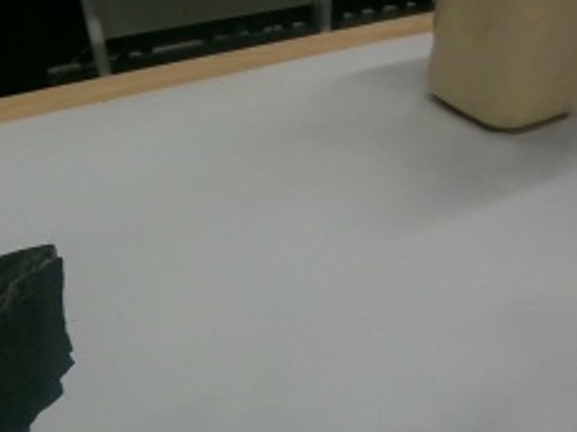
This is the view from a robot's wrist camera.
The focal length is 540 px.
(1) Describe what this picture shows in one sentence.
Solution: A pale tabletop with a wooden edge holds a tan, blocky object at the upper right, while a dark object with a ragged edge pokes in at the lower left.
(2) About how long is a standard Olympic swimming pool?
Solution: A standard Olympic swimming pool is 50 metres long.
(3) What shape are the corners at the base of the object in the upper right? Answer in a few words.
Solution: Rounded corners
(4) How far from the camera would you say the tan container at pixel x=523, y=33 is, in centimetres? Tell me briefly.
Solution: The depth of the tan container at pixel x=523, y=33 is 29.9 centimetres.
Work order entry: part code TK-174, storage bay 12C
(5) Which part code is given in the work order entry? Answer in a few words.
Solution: TK-174
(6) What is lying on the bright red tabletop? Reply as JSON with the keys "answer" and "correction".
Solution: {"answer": "a tan object and a dark, jagged-edged object", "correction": "The tabletop is not bright red; it is pale grey or white."}
